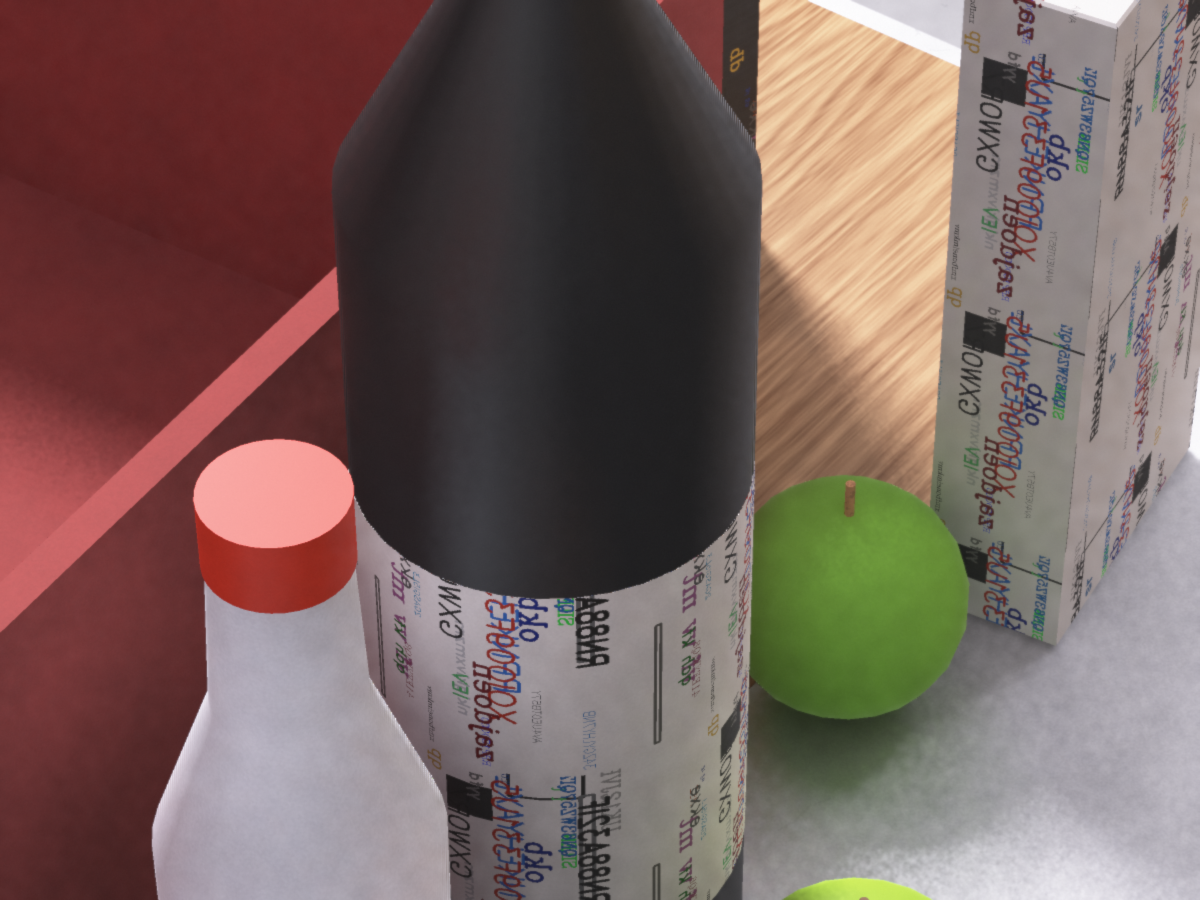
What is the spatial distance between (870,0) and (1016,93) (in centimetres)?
194.0

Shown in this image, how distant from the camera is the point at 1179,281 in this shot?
3.455ft

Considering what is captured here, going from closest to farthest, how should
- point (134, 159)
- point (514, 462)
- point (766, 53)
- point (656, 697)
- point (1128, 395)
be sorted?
point (514, 462), point (656, 697), point (1128, 395), point (134, 159), point (766, 53)

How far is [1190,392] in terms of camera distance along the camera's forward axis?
3.613 ft

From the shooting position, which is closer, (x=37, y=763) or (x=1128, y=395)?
(x=37, y=763)

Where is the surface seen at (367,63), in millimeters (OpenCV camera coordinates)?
(-62, -103, 1090)

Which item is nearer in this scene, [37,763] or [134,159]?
[37,763]

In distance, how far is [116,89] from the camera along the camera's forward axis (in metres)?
1.155

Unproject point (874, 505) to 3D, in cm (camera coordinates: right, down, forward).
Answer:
(6.8, 1.4, 102.1)

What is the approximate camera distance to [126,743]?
891 millimetres

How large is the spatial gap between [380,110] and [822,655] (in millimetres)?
244

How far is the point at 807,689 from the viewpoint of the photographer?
3.340ft

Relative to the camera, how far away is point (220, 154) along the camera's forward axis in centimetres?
114.7

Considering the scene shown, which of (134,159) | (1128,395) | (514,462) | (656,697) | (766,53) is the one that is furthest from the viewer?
(766,53)

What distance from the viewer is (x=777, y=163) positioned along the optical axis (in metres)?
1.215

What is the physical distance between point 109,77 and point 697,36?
215 mm

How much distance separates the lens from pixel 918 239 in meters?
1.188

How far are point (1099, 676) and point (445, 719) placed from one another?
0.232 metres

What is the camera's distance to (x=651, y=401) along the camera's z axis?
32.55 inches

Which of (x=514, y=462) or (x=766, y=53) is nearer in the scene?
(x=514, y=462)

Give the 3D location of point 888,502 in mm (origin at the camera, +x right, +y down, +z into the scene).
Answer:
(72, 13, 1023)

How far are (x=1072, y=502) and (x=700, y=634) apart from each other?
0.180 m

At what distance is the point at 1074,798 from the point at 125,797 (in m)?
0.256
